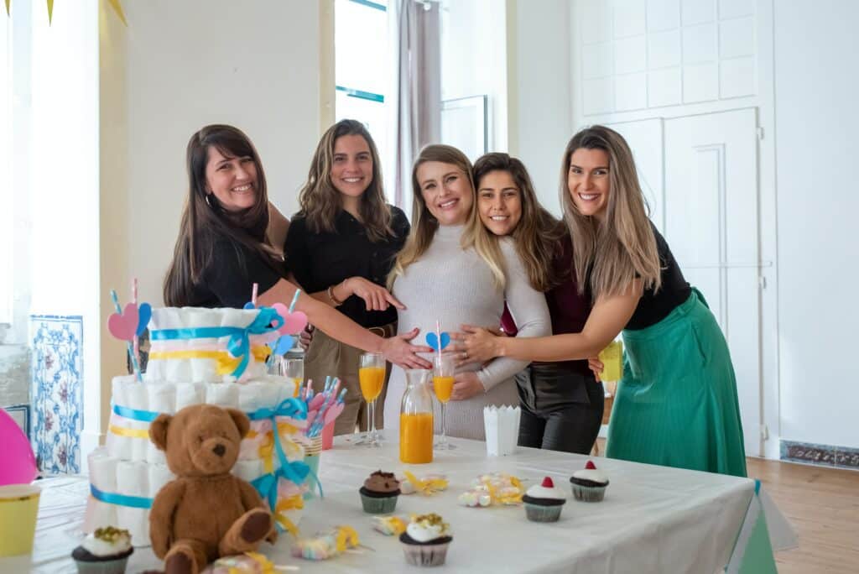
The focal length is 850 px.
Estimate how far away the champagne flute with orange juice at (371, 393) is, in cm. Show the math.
Edges: (374, 354), (365, 441)
True span ≈ 20.0 cm
Span in the image = √((374 - 365)² + (441 - 354)²) = 87 px
Depth = focal length · true span / span in the image = 850 · 20.0 / 87 = 195.4 cm
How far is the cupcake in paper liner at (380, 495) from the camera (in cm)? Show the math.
Edges: (380, 470), (380, 514)
True span ≈ 7.0 cm
Span in the image = 514 - 470 = 44 px
Depth = focal length · true span / span in the image = 850 · 7.0 / 44 = 135.2 cm
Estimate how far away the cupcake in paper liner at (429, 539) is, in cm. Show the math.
Edges: (425, 513), (425, 567)
True span ≈ 6.8 cm
Span in the image = 567 - 513 = 54 px
Depth = focal length · true span / span in the image = 850 · 6.8 / 54 = 107.0 cm
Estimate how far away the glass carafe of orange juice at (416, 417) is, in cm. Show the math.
Edges: (416, 369), (416, 464)
True span ≈ 19.5 cm
Span in the image = 464 - 369 = 95 px
Depth = focal length · true span / span in the image = 850 · 19.5 / 95 = 174.5 cm
